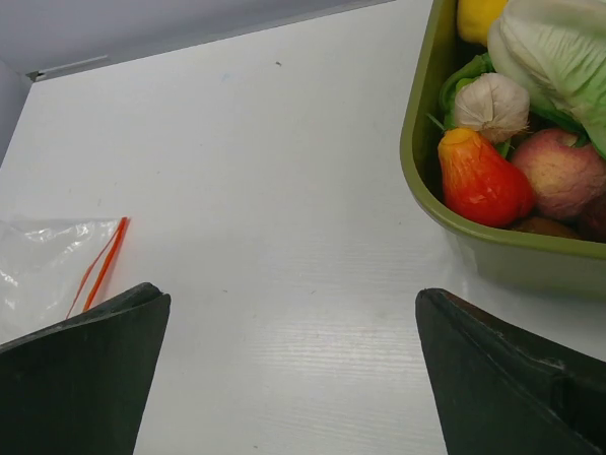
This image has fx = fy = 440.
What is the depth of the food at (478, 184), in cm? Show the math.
Actual size ≈ 7.1 cm
Edge pixels: (438, 146), (515, 218)
Apparent size = √((515 - 438)² + (218 - 146)²) = 105 px
Depth = focal length · actual size / apparent size = 440 · 7.1 / 105 = 29.8 cm
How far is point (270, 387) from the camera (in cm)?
45.1
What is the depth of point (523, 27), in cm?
29.1
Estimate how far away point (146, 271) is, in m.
0.566
